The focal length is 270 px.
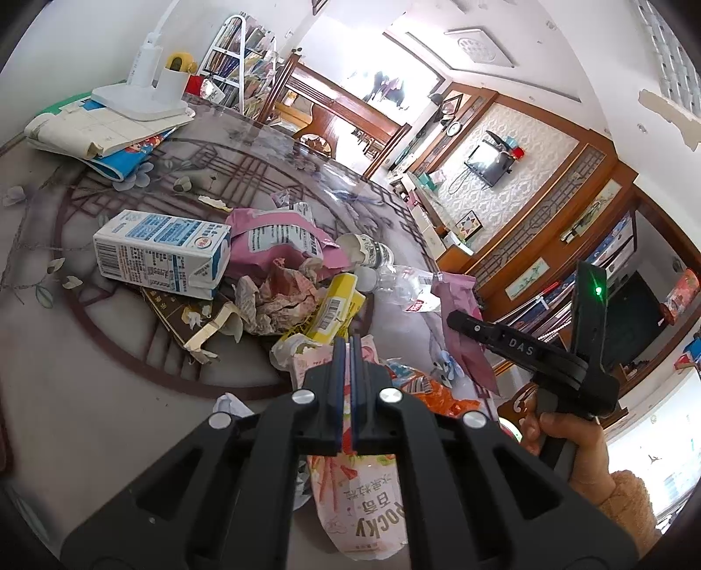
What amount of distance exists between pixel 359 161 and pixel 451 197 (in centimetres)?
154.1

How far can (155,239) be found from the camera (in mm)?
151

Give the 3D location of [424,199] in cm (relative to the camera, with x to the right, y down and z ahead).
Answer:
(96.4, -97.1, 326.9)

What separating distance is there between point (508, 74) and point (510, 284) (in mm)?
2699

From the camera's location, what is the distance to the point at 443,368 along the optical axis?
13.79 inches

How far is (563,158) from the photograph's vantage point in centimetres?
194.2

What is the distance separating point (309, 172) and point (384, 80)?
5.00 m

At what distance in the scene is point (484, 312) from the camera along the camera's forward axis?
2328 millimetres

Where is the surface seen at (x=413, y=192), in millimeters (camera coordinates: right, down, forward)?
(877, -1129, 3489)

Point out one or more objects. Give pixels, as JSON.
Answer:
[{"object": "pink-and-white snack pouch", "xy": [363, 513]}]

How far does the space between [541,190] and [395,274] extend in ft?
8.71

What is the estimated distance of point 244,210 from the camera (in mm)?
261

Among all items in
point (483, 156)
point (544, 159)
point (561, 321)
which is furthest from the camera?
point (483, 156)

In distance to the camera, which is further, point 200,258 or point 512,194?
point 512,194

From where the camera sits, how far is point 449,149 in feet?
12.04

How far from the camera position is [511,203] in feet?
8.13

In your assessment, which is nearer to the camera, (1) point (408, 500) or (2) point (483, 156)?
(1) point (408, 500)

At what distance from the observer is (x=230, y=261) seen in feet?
0.74
